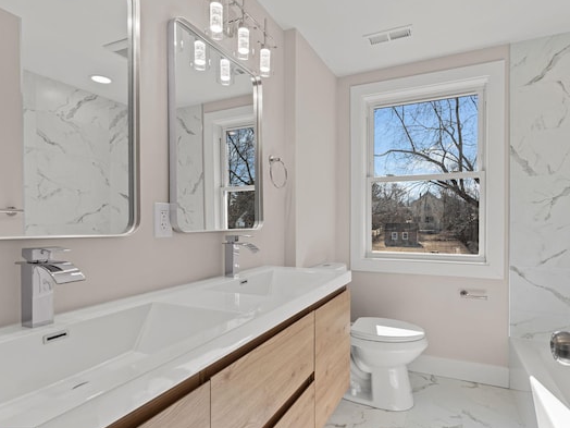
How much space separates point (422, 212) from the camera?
2614 millimetres

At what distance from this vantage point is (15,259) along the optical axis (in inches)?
35.3

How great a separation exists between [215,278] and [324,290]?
0.49 meters

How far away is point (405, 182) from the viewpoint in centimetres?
269

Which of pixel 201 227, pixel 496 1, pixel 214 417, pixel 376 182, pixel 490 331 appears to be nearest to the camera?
pixel 214 417

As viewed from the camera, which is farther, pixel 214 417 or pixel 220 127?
pixel 220 127

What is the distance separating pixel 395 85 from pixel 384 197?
879 mm

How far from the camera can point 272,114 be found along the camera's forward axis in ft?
6.67

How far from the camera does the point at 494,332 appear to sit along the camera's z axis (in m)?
2.26

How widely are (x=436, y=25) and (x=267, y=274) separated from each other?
184 cm

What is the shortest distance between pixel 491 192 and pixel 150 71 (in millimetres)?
2217

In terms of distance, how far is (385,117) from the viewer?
2798 millimetres

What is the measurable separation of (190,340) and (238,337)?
0.13 metres

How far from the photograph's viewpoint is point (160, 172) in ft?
4.32

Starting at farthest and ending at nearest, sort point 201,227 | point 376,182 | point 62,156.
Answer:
1. point 376,182
2. point 201,227
3. point 62,156

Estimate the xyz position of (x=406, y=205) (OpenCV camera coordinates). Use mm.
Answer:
(985, -70, 2683)

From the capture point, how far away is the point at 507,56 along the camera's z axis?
2.26 metres

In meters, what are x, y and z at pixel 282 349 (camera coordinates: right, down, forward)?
(-0.01, 0.43, 1.08)

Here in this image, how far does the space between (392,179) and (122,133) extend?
2086 mm

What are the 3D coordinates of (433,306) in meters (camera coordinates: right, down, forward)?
(1.12, 0.69, 2.46)

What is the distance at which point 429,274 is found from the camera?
2470mm

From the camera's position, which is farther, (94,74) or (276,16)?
(276,16)

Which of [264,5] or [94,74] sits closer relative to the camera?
[94,74]
